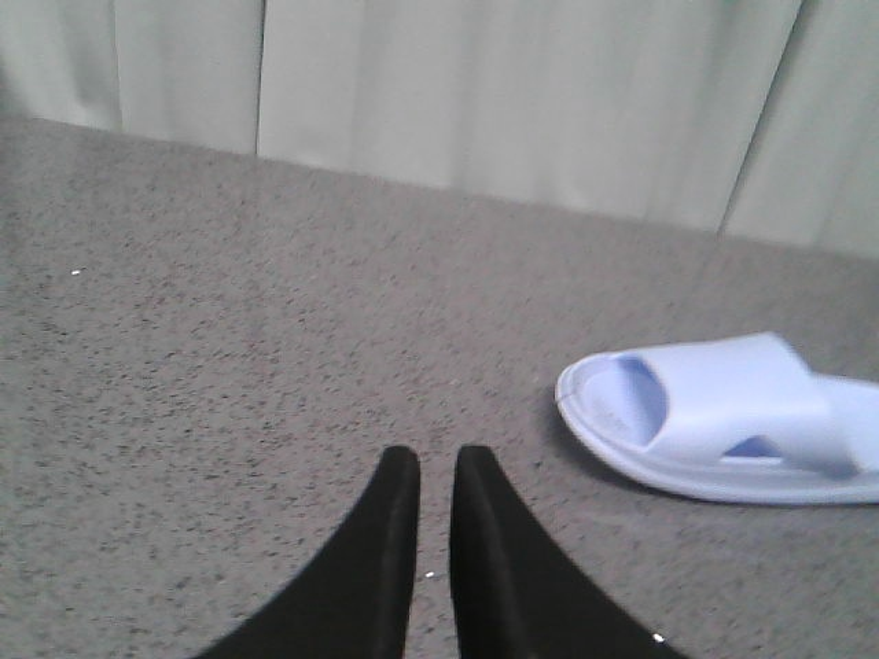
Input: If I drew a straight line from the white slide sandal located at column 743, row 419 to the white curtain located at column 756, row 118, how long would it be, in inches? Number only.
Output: 13.9
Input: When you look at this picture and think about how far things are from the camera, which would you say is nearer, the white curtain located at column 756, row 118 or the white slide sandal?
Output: white slide sandal
